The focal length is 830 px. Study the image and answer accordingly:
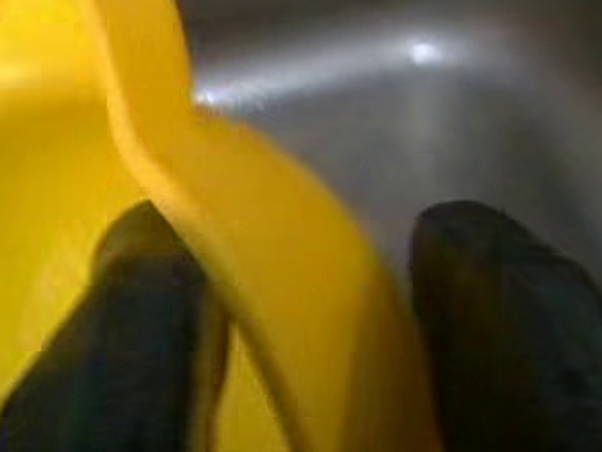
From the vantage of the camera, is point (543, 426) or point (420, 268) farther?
point (420, 268)

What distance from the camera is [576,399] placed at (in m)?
0.063

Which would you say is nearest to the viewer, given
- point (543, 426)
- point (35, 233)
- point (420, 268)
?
point (543, 426)

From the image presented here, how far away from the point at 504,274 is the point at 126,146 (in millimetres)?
36

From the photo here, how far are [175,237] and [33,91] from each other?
0.065 m

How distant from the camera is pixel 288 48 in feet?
1.046

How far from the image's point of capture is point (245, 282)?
72mm

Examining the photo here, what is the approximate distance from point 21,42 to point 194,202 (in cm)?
6.5

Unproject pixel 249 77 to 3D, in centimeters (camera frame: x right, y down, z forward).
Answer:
(-2.1, -5.9, 32.2)

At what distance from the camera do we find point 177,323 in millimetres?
67

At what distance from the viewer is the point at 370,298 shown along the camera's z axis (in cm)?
8.4

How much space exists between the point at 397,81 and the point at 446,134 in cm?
2.9

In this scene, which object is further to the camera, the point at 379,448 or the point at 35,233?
the point at 35,233

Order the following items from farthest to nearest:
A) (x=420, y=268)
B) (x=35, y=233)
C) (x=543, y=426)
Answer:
1. (x=35, y=233)
2. (x=420, y=268)
3. (x=543, y=426)

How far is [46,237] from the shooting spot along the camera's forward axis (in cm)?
14.0

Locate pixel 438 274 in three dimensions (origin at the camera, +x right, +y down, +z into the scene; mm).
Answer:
(14, 5, 85)

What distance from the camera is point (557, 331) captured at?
0.222 feet

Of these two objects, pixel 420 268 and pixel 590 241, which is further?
pixel 590 241

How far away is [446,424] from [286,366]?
2.2cm

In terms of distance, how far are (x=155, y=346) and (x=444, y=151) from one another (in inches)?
10.33

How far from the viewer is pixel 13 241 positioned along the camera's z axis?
5.45 inches

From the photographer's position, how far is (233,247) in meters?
0.073

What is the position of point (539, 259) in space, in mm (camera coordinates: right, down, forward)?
(21, 3, 76)
